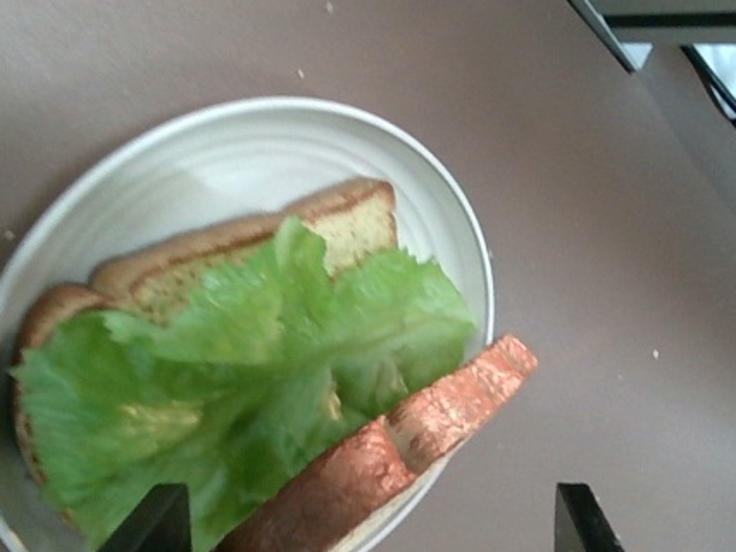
1. How do I reposition the tool tip sideways and up or down so it's aimed at the plate seen at column 221, row 163?
left: 5.7 cm, up: 8.6 cm
2. Along the approach axis only, how far from the fingertips to the plate seen at column 221, row 163?
7.3 cm
